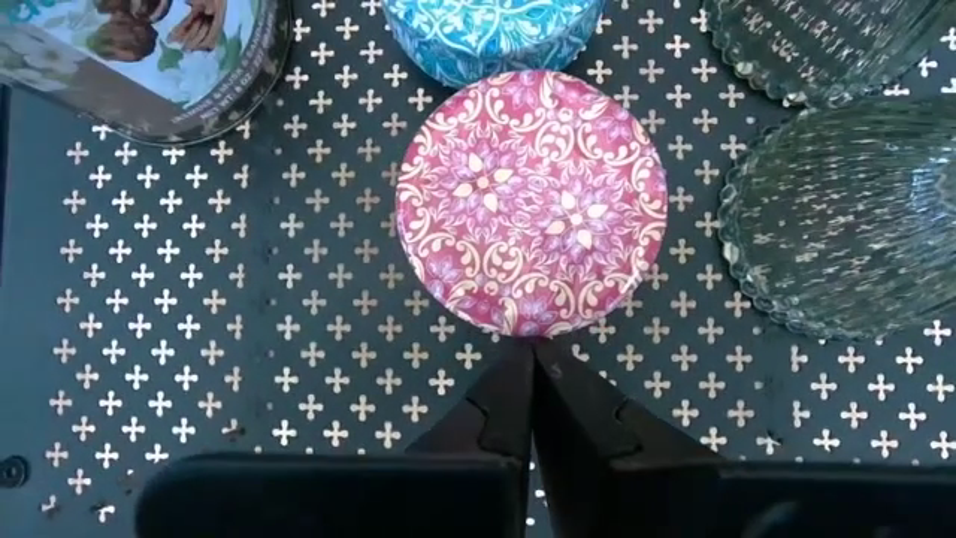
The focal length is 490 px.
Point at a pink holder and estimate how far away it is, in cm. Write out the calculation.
Location: (532, 202)
Edge pixels: (396, 203), (666, 203)
Span in pixels = 666 - 396 = 270 px
True span ≈ 6.3 cm
Depth = focal length · true span / span in pixels = 490 · 6.3 / 270 = 11.4 cm
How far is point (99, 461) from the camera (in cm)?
15.0
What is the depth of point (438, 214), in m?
0.112
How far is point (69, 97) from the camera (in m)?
0.116
